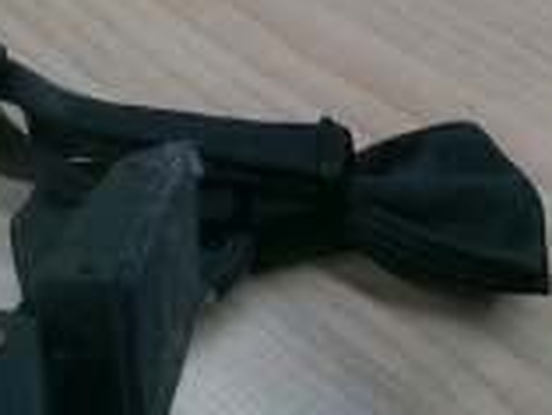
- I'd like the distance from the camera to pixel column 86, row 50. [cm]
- Approximately 18.0 cm.
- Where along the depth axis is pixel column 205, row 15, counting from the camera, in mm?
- The depth is 191 mm.
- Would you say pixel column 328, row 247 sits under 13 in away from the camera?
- yes
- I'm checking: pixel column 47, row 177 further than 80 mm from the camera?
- yes
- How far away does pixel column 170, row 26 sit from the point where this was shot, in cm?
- Looks like 18.8 cm.
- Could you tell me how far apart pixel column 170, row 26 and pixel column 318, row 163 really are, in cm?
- That's roughly 7.1 cm.
